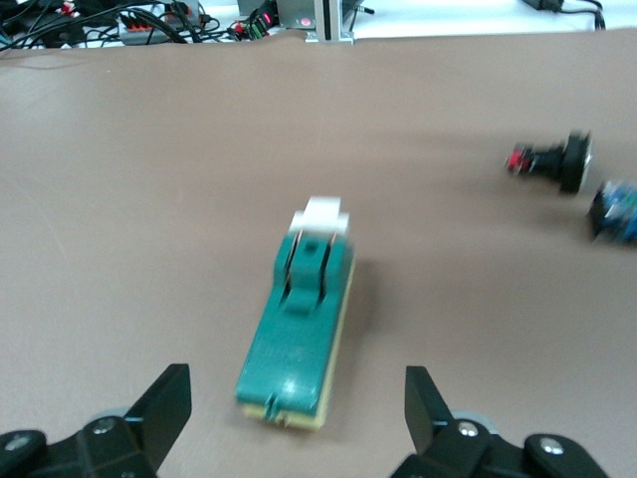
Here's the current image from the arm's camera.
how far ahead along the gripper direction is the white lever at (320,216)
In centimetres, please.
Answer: 10.1 cm ahead.
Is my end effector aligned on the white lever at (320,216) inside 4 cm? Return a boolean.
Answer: False
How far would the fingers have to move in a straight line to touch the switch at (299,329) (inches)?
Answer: approx 2.2 in
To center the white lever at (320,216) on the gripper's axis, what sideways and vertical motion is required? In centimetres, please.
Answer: Move the gripper 1.0 cm to the right and 7.2 cm up.
